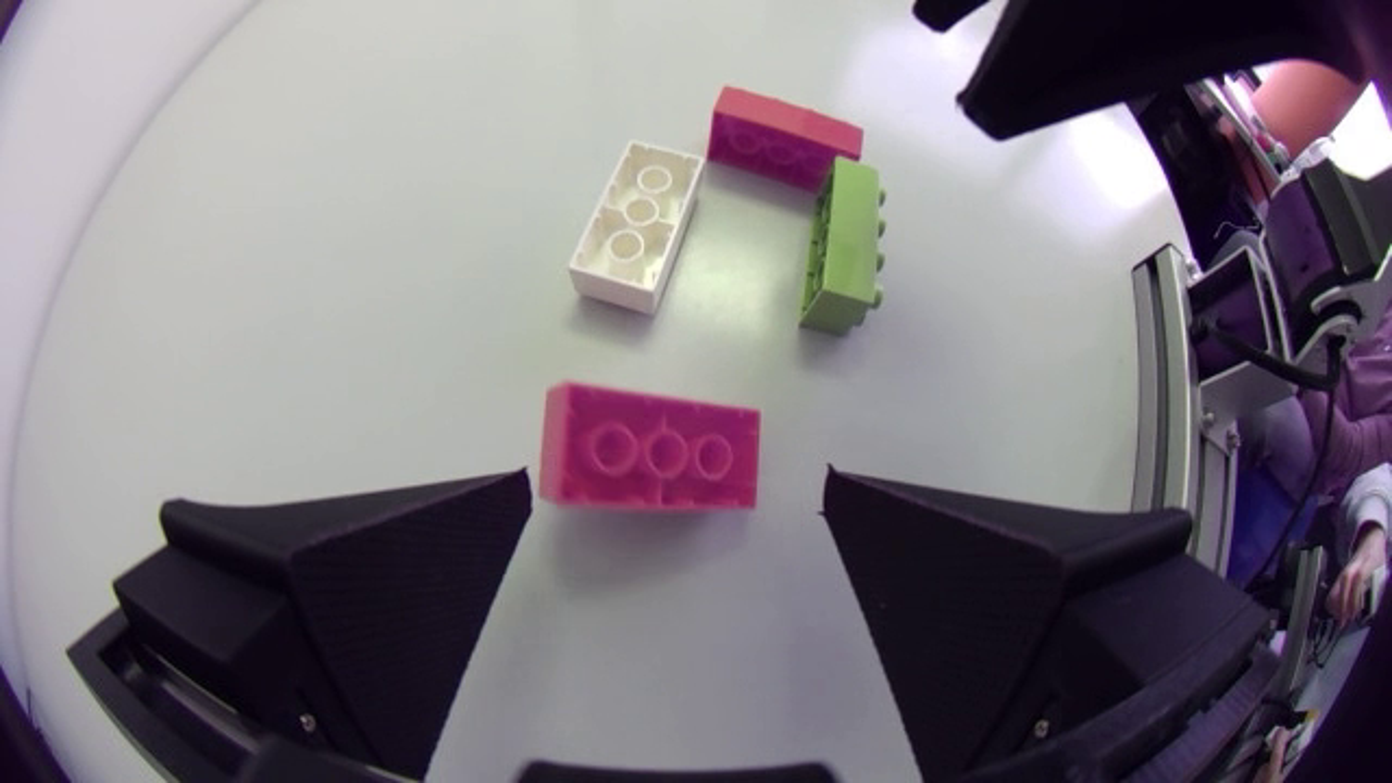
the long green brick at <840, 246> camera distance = 0.16 m
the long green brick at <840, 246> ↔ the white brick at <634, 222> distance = 0.07 m
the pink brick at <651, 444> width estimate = 0.03 m
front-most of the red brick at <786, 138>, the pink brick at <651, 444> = the pink brick
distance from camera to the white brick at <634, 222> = 0.18 m
